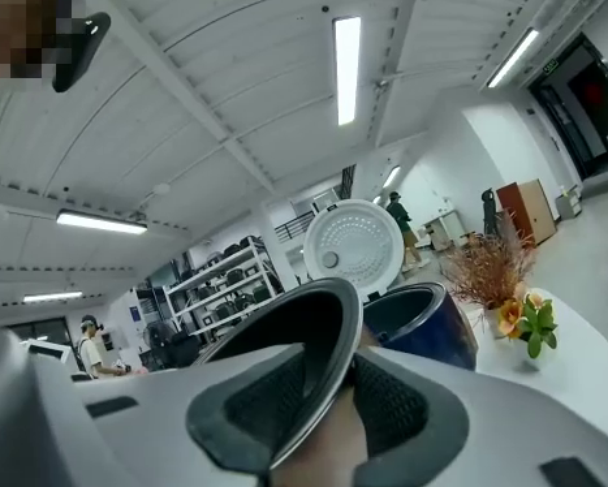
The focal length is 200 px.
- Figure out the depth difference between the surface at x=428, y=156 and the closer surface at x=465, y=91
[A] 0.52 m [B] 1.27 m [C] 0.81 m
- B
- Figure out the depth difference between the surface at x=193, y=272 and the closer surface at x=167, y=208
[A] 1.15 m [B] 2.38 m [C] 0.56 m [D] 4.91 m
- C
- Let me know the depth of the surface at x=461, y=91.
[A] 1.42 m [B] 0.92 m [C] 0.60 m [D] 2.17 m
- D
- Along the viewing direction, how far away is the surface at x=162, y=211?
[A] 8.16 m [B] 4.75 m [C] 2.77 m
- C
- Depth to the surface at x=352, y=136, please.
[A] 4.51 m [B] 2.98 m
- B
